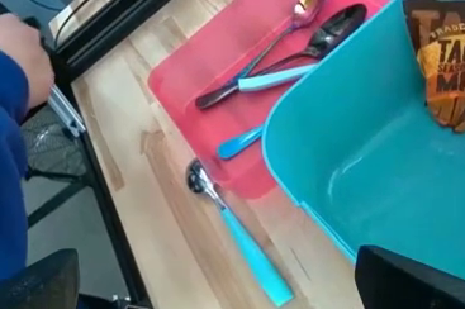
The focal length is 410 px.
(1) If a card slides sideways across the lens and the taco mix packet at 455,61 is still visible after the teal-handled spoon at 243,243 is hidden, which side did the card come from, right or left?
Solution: Left.
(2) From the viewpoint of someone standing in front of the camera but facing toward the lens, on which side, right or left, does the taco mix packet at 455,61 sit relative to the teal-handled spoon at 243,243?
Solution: Left.
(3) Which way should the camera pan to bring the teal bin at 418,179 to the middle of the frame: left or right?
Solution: Right.
